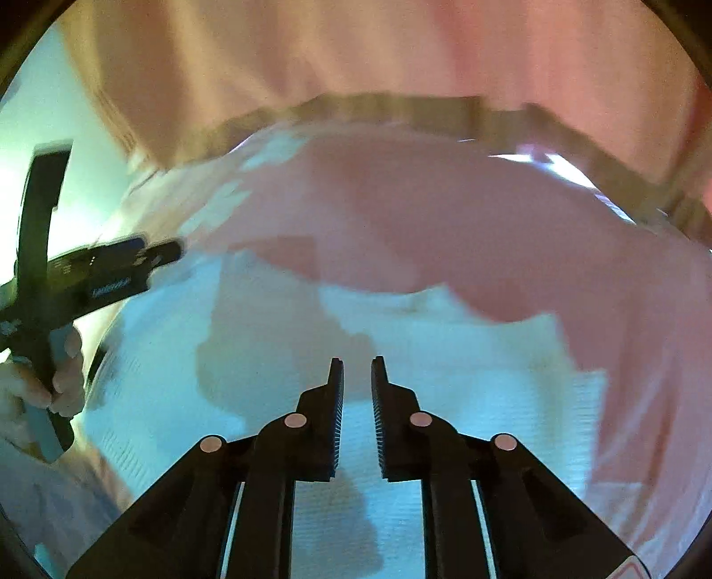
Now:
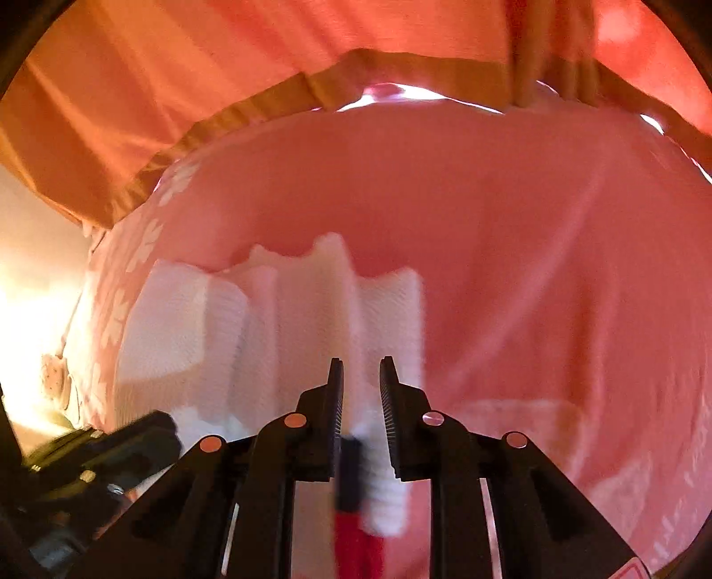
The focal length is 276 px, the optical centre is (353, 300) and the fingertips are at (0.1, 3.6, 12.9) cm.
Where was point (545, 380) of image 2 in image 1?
[640, 467]
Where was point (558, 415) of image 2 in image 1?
[638, 494]
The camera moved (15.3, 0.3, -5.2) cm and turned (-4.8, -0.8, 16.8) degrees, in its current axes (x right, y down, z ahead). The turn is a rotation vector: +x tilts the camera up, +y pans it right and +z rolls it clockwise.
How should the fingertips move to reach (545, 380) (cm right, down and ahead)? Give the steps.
Match in image 1: (640, 467)
Lens distortion: too large to triangulate
Depth: about 15.8 cm
Right of the camera: about 13.9 cm
Down from the camera: about 5.8 cm
From the fingertips = (right, down, depth) - fingertips = (13.9, 5.8, 15.8) - (0.1, 3.6, 12.9) = (13.8, 2.2, 2.9) cm
Would the fingertips close on that exact spot? no
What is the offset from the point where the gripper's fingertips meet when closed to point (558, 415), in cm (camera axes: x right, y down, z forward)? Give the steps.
Match in image 1: (638, 494)
Lens distortion: too large to triangulate
Depth: about 14.5 cm
Right of the camera: about 14.7 cm
Down from the camera: about 8.3 cm
From the fingertips = (right, down, depth) - fingertips = (14.7, 8.3, 14.5) - (0.1, 3.6, 12.9) = (14.6, 4.7, 1.6) cm
Would the fingertips close on that exact spot? no
